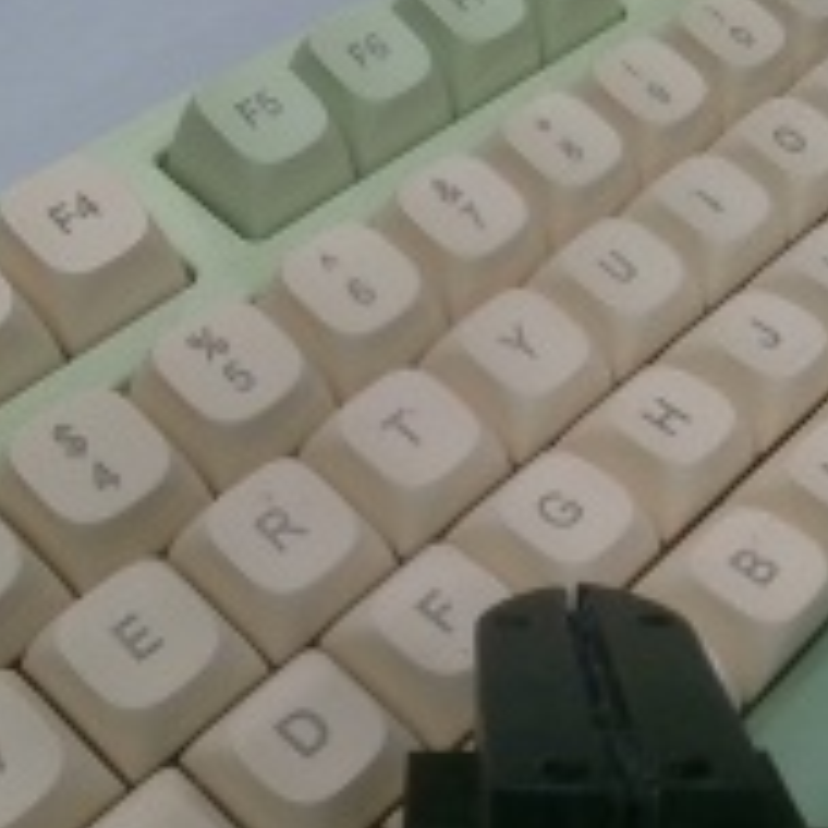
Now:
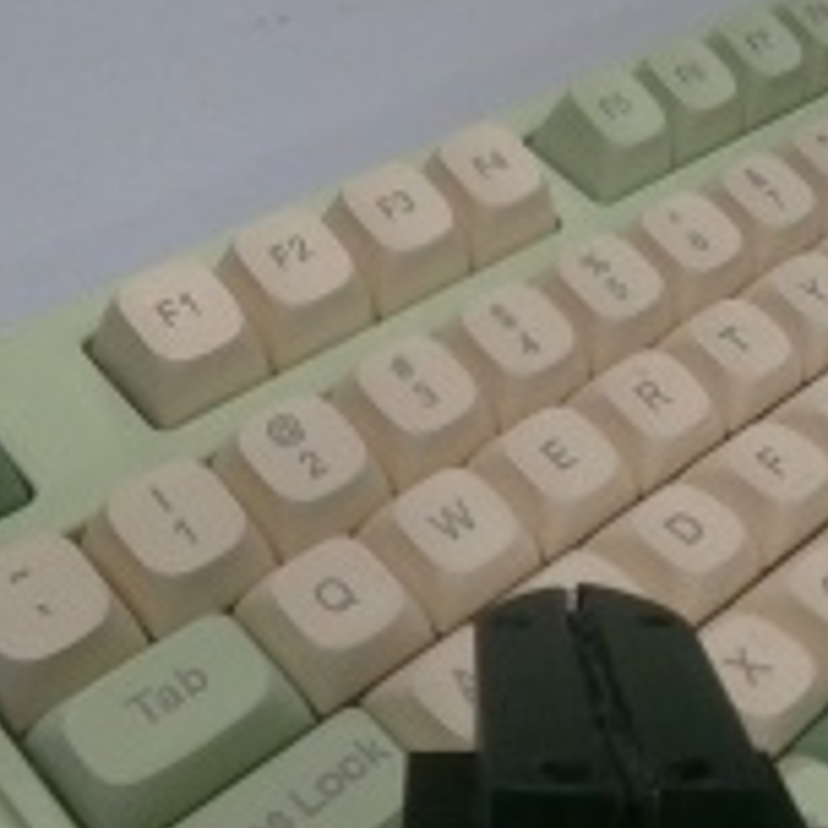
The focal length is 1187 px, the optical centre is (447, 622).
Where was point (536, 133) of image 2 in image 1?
[168, 151]
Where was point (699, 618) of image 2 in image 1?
out of view
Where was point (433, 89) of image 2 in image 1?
[121, 74]
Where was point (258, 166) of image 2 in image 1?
out of view
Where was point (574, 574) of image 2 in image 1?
[145, 823]
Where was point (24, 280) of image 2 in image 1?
out of view
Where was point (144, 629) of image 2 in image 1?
out of view
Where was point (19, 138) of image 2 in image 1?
out of view
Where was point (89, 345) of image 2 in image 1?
out of view
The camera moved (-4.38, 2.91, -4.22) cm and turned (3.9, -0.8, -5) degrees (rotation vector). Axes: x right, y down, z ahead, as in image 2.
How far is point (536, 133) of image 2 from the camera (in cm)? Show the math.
Same point in image 1: (168, 151)
Lens distortion: small
With the camera's turn undone = (168, 151) rotated by (-3.9, 0.8, 5) degrees = (229, 222)
Shift in x = 229 - 536 = -307 px
Pixels from centre = 229 - 447 = -218 px
Depth = (focal length · move right - pixels from centre · move ahead) / shift = (1187 · (-4.38) - (-218) · (-4.22)) / (-307) = (-5199.06 - 919.96) / (-307) = -6119.02 / (-307) = 19.9 cm
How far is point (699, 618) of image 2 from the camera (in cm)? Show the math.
Same point in image 1: out of view, so can't triangulate
Depth ≈ 15.1 cm
